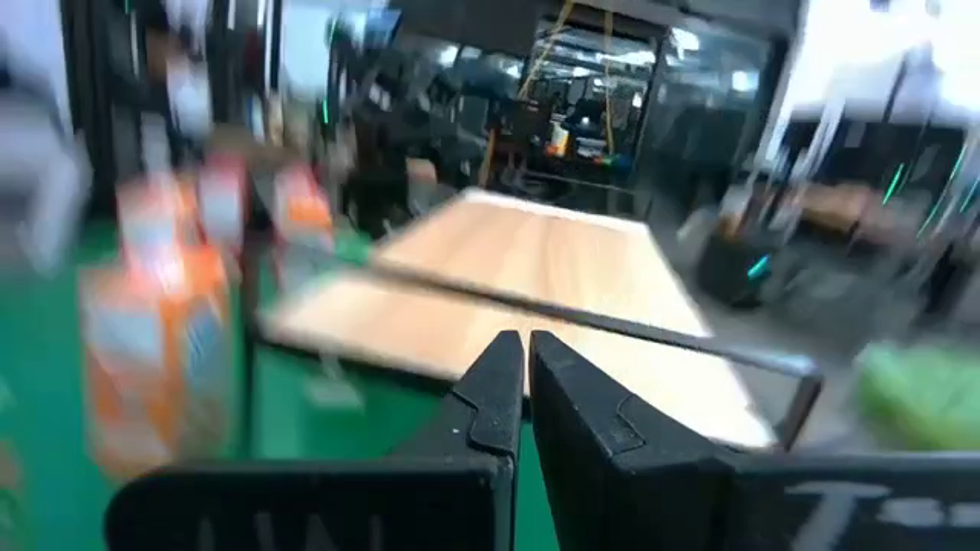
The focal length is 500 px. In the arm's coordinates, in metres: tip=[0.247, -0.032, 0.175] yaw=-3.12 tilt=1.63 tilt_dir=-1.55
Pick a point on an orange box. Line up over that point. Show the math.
Orange box: pixel (155, 306)
Going straight down, the gripper lands: below the image
Offset right in the image ≈ -0.184 m
Offset up in the image ≈ 0.152 m
Image right, in the arm's axes = (cos(yaw), sin(yaw)) = (cos(-3.12), sin(-3.12)) = (-1.000, -0.022)
Image up, in the arm's axes = (-sin(yaw), cos(yaw)) = (0.022, -1.000)
Move = offset right × image right + offset up × image up = -0.184 × (-1.000, -0.022) + 0.152 × (0.022, -1.000) = (0.187, -0.148) m
Goal = tip + move = (0.247, -0.032) + (0.187, -0.148) = (0.434, -0.180) m
Length of the move = √(0.187² + (-0.148)²) = 0.238 m
Already lined up (within 0.02 m)? 0.238 ≥ 0.02, so no
